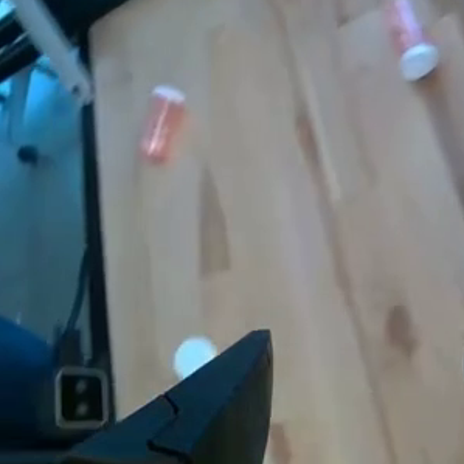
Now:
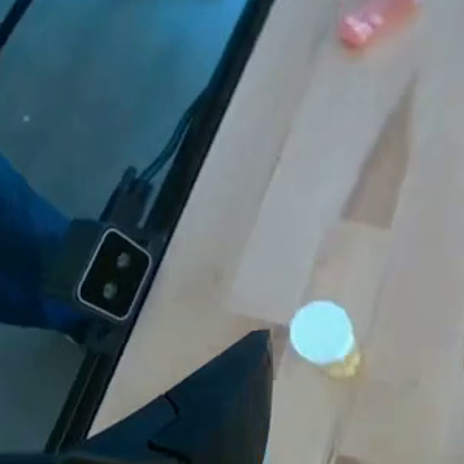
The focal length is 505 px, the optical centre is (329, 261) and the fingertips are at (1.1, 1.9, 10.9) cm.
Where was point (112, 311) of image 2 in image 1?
[91, 418]
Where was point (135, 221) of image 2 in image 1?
[79, 359]
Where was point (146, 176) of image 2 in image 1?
[71, 325]
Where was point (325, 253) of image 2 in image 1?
[203, 308]
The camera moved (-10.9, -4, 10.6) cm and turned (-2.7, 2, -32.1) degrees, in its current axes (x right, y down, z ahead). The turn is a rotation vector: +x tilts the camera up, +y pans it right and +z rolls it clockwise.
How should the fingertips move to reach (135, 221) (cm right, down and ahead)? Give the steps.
Same point in image 1: (79, 359)
Lens distortion: small
With the camera's turn undone = (79, 359) rotated by (2.7, -2, 32.1) degrees = (50, 183)
Disparity in x = 50 − 135 = -85 px
Pixels from centre = 50 − 329 = -279 px
Depth = (focal length × move right − pixels from centre × move ahead) ÷ disparity = (505 × (-10.9) − (-279) × 10.6) ÷ (-85) = (-5504.5 − (-2957.4)) ÷ (-85) = -2547.1 ÷ (-85) = 30.0 cm
Right of the camera = (x − centre x) × depth ÷ focal length = (135 − 329) × 30.0 ÷ 505 = -11.5 cm
Down from the camera = (y − centre y) × depth ÷ focal length = (221 − 261) × 30.0 ÷ 505 = -2.4 cm
Offset = (right, down, depth) − fingertips = (-11.5, -2.4, 30.0) − (1.1, 1.9, 10.9) = (-12.6, -4.3, 19.1) cm
Between the fingers? no
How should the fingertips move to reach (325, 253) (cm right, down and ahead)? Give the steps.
Same point in image 1: (203, 308)
Lens distortion: small
With the camera's turn undone = (203, 308) rotated by (2.7, -2, 32.1) degrees = (186, 206)
Disparity in x = 186 − 325 = -139 px
Pixels from centre = 186 − 329 = -143 px
Depth = (focal length × move right − pixels from centre × move ahead) ÷ disparity = (505 × (-10.9) − (-143) × 10.6) ÷ (-139) = (-5504.5 − (-1515.8)) ÷ (-139) = -3988.7 ÷ (-139) = 28.7 cm
Right of the camera = (x − centre x) × depth ÷ focal length = (325 − 329) × 28.7 ÷ 505 = -0.2 cm
Down from the camera = (y − centre y) × depth ÷ focal length = (253 − 261) × 28.7 ÷ 505 = -0.5 cm
Offset = (right, down, depth) − fingertips = (-0.2, -0.5, 28.7) − (1.1, 1.9, 10.9) = (-1.3, -2.4, 17.8) cm
Between the fingers? no
